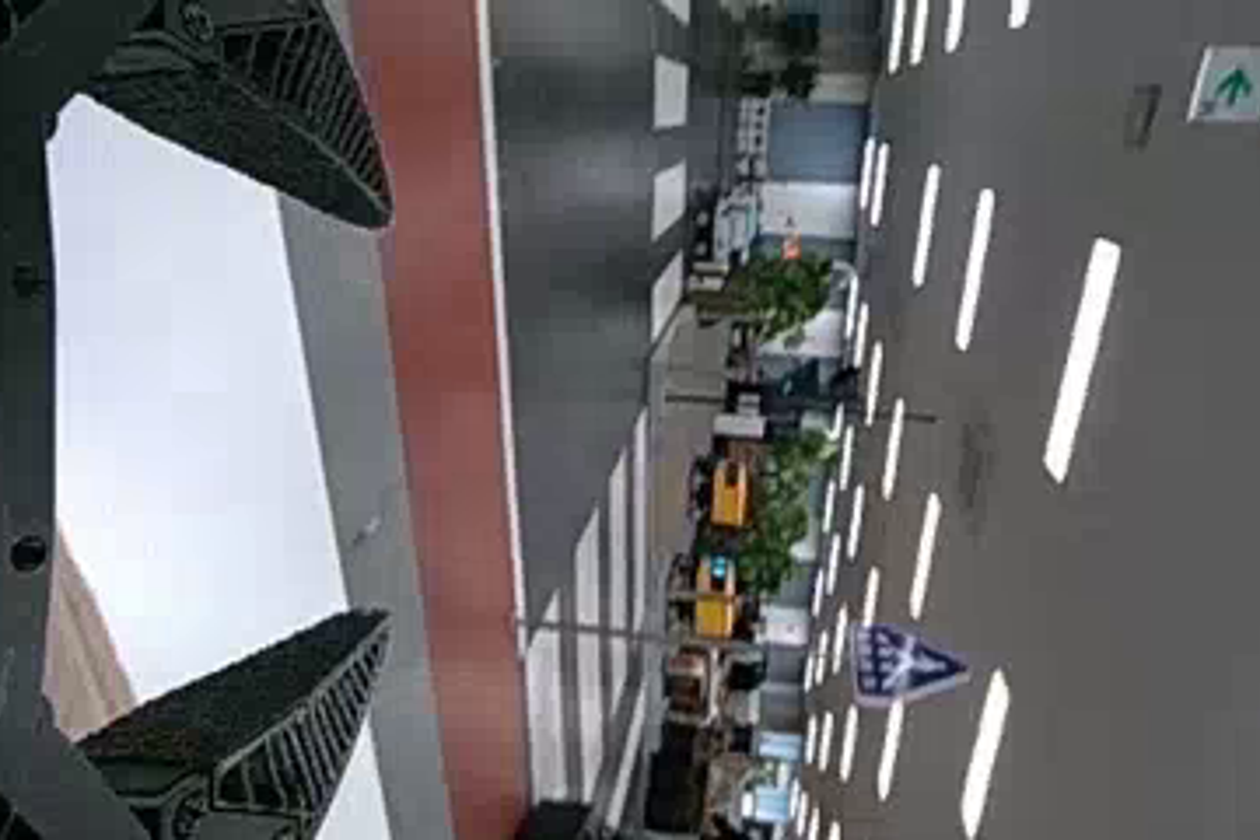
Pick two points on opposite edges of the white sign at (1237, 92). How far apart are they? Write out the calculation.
Physical size: about 22.7 cm
Edges: (1237, 47), (1237, 120)
Size in pixels = 120 - 47 = 73 px
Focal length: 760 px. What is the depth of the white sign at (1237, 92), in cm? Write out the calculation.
Distance = focal length * physical size / size in pixels = 760 * 22.7 / 73 = 236.3 cm
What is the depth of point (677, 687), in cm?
842.0
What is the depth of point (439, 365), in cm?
260.1
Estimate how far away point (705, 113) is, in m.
9.085
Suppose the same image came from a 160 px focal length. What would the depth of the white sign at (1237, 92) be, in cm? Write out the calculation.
Distance = focal length * physical size / size in pixels = 160 * 22.7 / 73 = 49.8 cm
